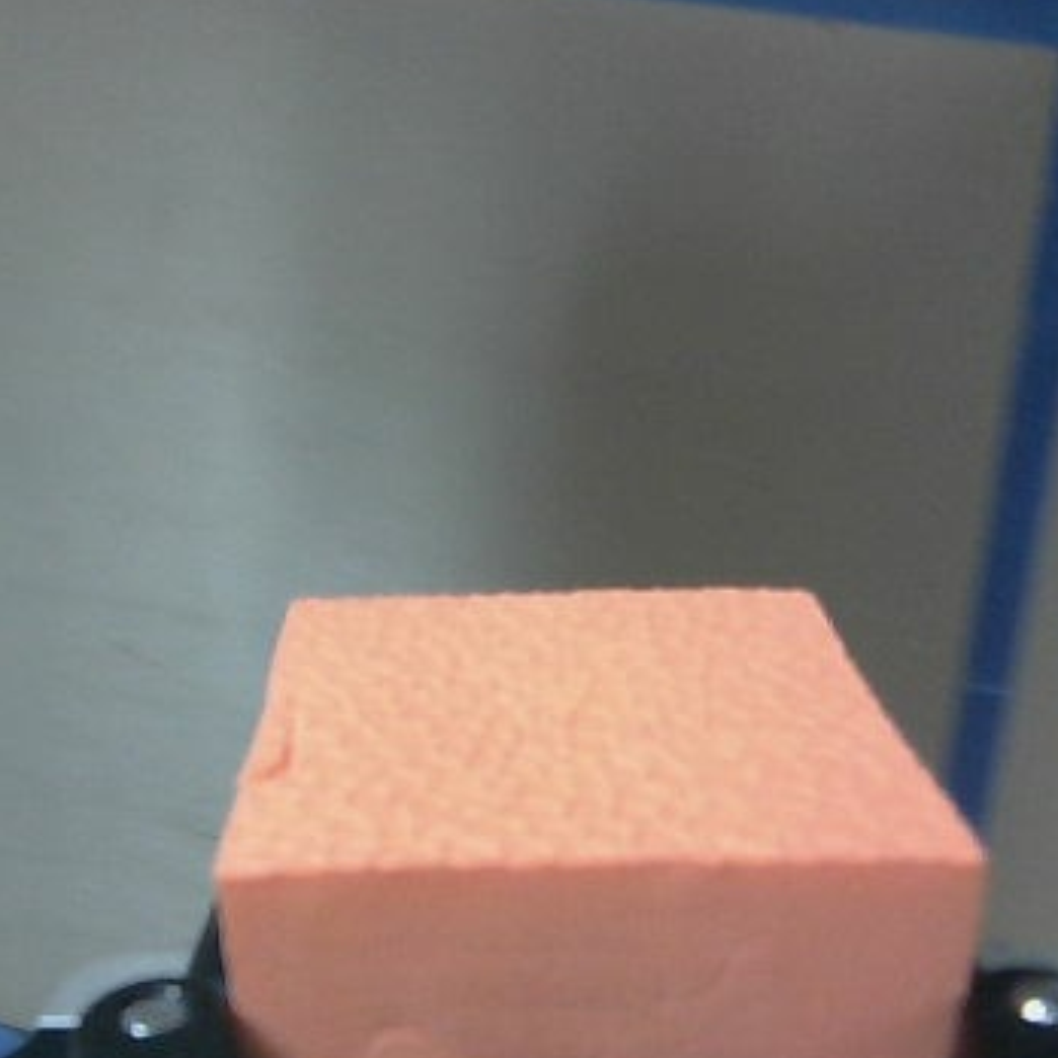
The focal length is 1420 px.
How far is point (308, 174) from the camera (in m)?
0.251
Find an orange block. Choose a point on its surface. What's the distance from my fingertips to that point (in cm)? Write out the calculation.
Where the fingertips would meet: at (559, 860), depth ≈ 15.9 cm
Orange block: at (597, 886), depth ≈ 10.7 cm
Ahead = object depth − fingertip depth = 10.7 − 15.9 = -5.2 cm
Right of the fingertips ≈ -0.1 cm
Down from the fingertips ≈ -1.1 cm
Total distance = √(ahead² + right² + down²) = √((-5.2)² + (-0.1)² + (-1.1)²) = 5.3 cm
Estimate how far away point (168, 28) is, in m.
0.246
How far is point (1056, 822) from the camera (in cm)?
27.2
